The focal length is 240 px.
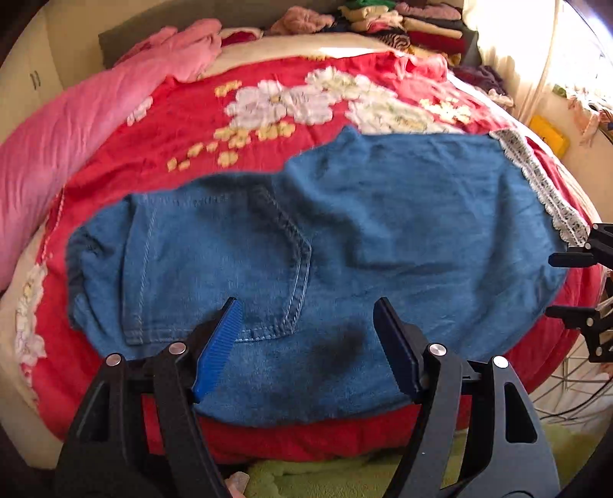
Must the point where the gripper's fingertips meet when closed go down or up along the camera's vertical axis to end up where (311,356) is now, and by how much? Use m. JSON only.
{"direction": "down", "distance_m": 0.023}

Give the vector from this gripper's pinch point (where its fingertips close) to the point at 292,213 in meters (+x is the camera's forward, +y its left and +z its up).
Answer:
(0.024, 0.009, 0.055)

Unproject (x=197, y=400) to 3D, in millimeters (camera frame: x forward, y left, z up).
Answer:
(57, 34, -49)

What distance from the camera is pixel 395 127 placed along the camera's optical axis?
251 millimetres

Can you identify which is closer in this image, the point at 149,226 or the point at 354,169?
the point at 149,226

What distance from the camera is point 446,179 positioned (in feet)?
0.60

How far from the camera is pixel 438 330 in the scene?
121mm

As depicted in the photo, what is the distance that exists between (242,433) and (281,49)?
1104 millimetres

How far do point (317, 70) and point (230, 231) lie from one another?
39.4 cm

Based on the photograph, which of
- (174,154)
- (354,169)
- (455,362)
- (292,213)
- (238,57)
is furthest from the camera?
(238,57)

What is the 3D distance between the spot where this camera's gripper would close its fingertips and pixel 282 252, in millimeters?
37

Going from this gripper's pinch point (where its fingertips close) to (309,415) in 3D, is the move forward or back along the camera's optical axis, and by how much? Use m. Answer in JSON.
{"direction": "back", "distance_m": 0.035}

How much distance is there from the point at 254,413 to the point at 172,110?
388mm

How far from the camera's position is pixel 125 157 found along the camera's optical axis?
0.805 ft

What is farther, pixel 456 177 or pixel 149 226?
pixel 456 177

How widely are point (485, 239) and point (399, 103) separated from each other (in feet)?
0.88

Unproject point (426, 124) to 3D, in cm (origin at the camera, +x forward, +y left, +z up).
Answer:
(26.7, -16.7, 16.6)

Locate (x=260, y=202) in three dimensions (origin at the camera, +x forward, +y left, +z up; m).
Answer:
(0.157, 0.031, 0.029)

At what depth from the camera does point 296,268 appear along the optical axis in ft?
0.47

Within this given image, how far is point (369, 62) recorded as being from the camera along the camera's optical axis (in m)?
0.39

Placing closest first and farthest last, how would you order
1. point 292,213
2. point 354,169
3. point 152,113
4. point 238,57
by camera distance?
point 292,213
point 354,169
point 152,113
point 238,57

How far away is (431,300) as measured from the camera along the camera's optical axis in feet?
0.43

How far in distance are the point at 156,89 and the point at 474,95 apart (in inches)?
31.97

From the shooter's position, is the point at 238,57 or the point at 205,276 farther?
the point at 238,57

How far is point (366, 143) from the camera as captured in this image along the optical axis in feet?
0.67

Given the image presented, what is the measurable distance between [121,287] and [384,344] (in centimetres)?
15.3

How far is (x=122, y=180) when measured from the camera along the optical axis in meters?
0.23
